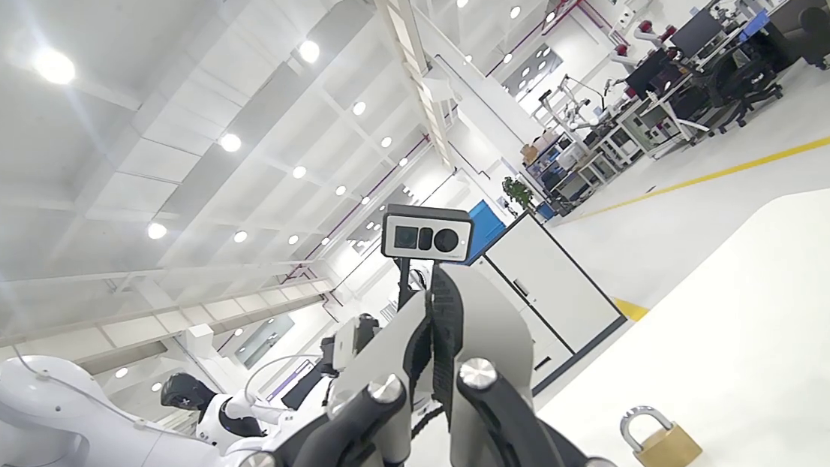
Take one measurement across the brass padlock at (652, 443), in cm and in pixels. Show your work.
Physical size ≈ 4.2 cm
Edge pixels: (637, 458), (674, 422)
Size in pixels = √((674 − 637)² + (458 − 422)²) = 52 px
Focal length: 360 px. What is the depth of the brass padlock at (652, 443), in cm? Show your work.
Distance from the camera = focal length × physical size ÷ size in pixels = 360 × 4.2 ÷ 52 = 29.1 cm
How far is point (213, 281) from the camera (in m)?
5.281
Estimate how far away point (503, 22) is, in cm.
558.6
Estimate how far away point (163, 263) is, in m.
4.309
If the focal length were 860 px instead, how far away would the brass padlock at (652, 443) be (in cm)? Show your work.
Distance from the camera = focal length × physical size ÷ size in pixels = 860 × 4.2 ÷ 52 = 69.5 cm
